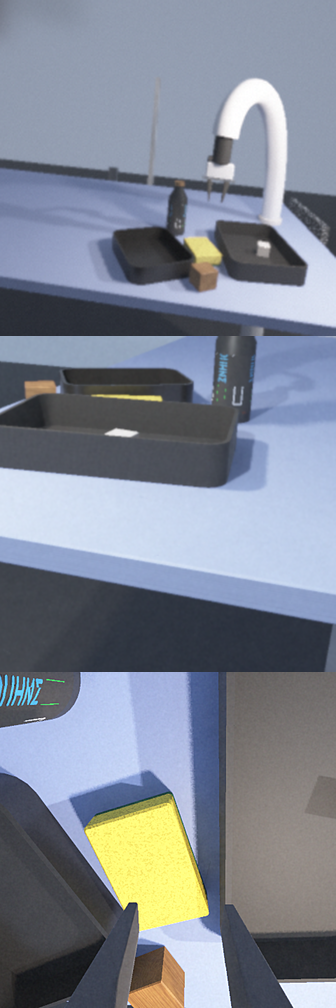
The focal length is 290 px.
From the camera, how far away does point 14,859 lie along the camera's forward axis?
288mm

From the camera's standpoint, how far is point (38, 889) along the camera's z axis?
30.1cm

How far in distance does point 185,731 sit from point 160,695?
1.24 inches

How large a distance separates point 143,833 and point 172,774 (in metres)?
0.056

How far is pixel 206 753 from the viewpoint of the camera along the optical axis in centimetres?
23.6

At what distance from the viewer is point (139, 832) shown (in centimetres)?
23.4

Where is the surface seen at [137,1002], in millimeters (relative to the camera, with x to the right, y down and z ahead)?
(-31, 166, 302)

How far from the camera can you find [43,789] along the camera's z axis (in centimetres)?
25.8

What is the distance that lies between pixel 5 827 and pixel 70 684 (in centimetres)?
14.3

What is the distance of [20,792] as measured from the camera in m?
0.243

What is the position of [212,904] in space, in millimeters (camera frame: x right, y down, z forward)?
(46, 66, 301)

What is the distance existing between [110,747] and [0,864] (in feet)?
0.524

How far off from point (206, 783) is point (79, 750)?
0.107 metres

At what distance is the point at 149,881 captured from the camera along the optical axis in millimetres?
254

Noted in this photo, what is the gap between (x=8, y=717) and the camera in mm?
154

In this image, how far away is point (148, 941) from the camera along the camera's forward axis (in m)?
0.328

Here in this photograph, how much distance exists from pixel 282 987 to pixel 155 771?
29.5 cm

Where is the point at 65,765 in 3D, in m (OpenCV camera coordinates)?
(-0.085, -0.062, 0.248)
